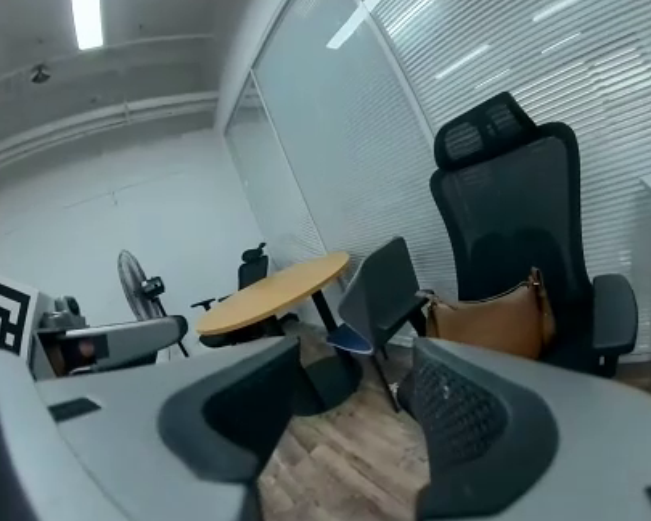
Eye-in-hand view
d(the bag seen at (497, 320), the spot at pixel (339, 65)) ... 1.299 m
